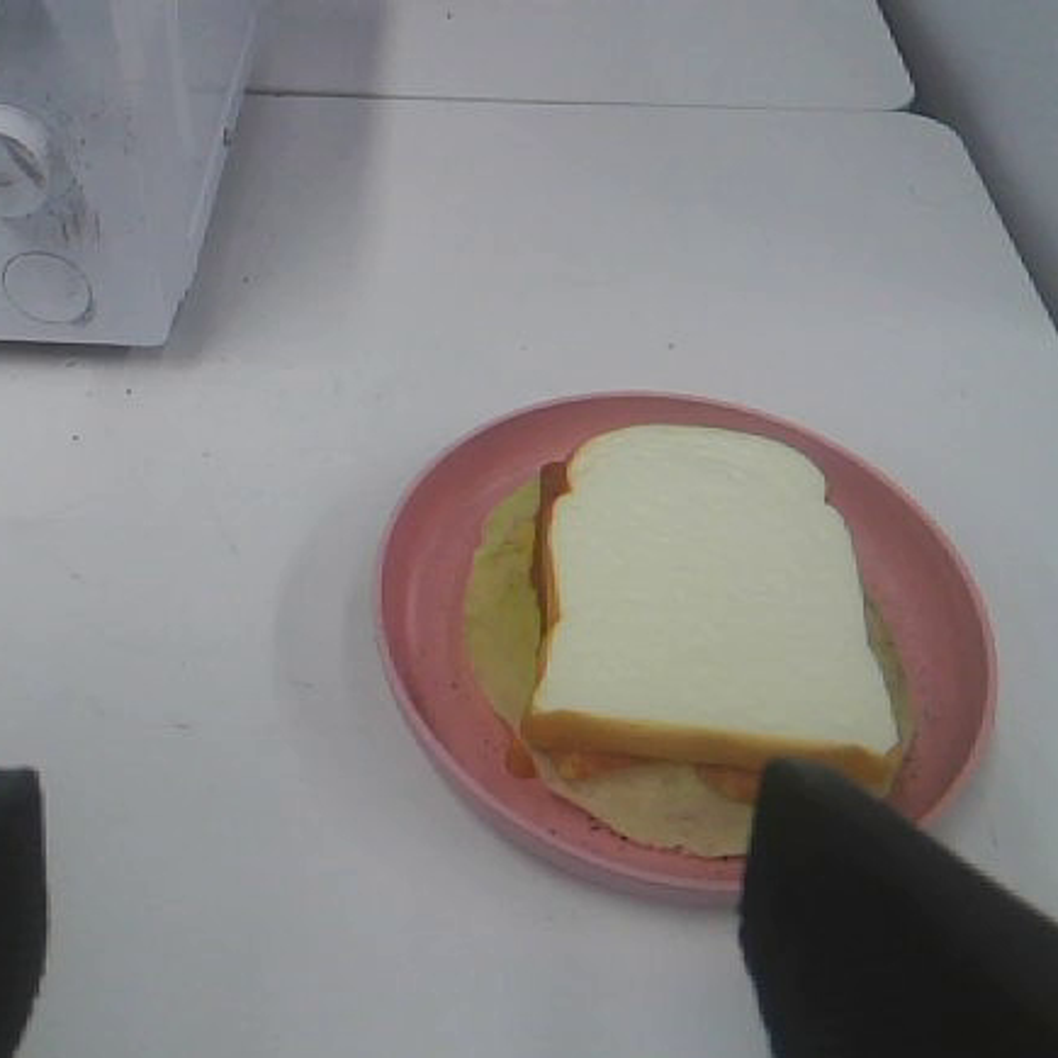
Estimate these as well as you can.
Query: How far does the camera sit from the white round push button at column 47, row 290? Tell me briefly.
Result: Somewhere near 19.9 inches.
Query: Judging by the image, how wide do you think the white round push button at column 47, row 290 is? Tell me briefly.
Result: About 1.5 inches across.
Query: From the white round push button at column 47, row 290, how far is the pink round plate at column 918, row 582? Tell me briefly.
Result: Around 14.1 inches, point to point.
